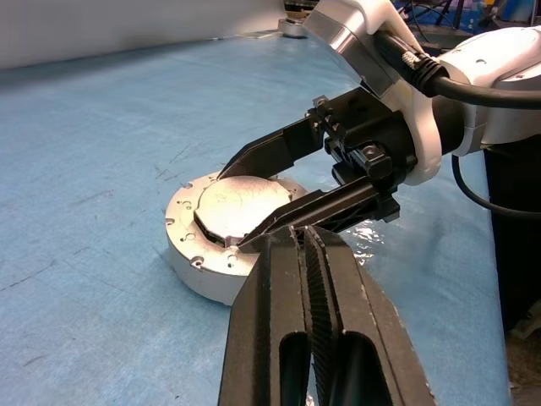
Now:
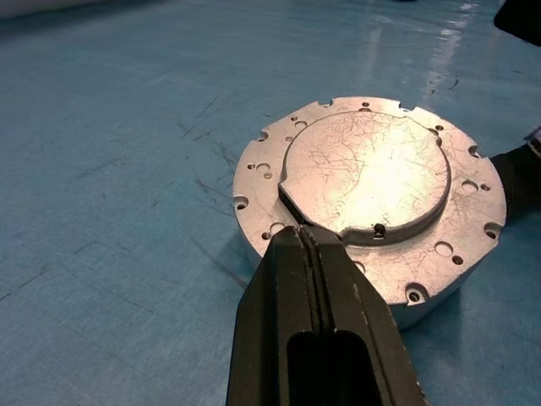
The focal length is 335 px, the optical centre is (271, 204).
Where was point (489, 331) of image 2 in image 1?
hidden
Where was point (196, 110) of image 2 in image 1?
[170, 157]
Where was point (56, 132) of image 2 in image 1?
[62, 168]
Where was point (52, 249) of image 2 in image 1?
[58, 250]
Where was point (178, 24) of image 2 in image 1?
[166, 80]
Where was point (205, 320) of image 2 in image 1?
[156, 296]
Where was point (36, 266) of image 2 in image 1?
[47, 260]
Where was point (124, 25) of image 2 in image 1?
[121, 79]
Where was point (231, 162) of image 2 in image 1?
hidden
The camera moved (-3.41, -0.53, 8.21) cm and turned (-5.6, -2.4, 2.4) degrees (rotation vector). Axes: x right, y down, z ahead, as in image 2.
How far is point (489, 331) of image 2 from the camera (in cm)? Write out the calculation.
Match in image 1: hidden, so can't triangulate
Depth by eye ≈ 12.3 cm
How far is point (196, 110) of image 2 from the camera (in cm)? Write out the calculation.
Match in image 1: (170, 157)
Lens distortion: small
With the camera's turn undone = (170, 157) rotated by (5.6, 2.4, -2.4) degrees = (181, 128)
Shift in y = 128 − 110 = 18 px
Pixels from centre = 128 − 204 = -76 px
Depth = (focal length × move down − pixels from centre × move ahead) ÷ shift = (335 × (-0.53) − (-76) × 8.21) ÷ 18 = (-177.55 − (-623.96)) ÷ 18 = 446.41 ÷ 18 = 24.8 cm
